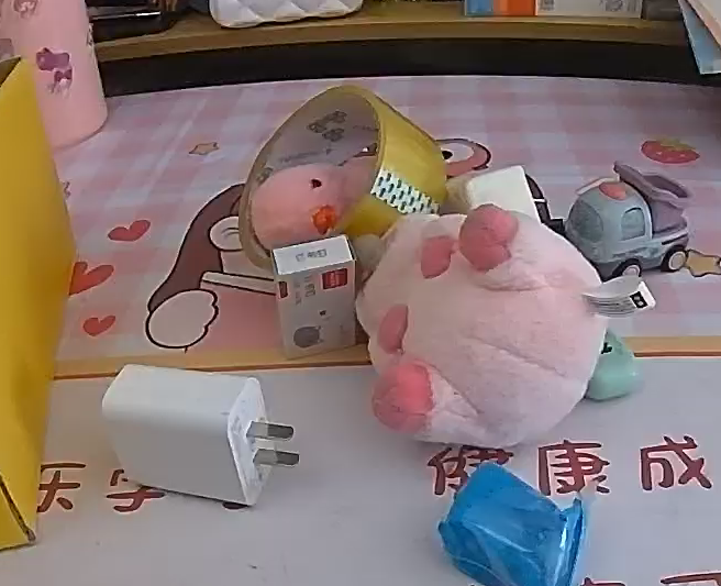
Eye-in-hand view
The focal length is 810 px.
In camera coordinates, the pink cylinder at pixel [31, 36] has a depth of 54 cm.
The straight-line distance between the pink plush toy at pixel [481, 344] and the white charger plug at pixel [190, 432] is 10 cm.
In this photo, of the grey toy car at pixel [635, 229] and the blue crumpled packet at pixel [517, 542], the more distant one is the grey toy car.
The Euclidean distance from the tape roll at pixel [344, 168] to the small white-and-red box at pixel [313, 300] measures 7 cm.
